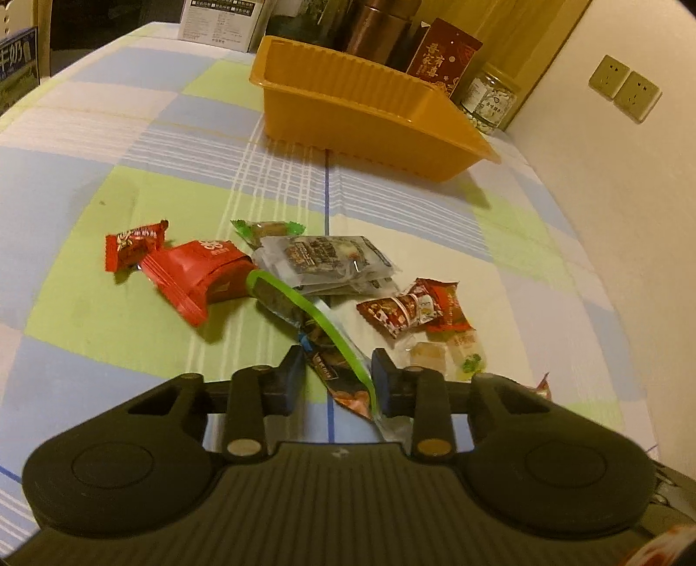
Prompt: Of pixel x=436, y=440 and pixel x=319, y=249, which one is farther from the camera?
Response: pixel x=319, y=249

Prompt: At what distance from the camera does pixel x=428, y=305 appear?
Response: around 0.203 m

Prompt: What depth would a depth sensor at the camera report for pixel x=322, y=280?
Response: around 0.185 m

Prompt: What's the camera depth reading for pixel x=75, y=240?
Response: around 0.155 m

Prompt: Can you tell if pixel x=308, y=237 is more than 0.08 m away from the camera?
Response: yes

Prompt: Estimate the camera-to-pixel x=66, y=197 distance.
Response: around 0.168 m

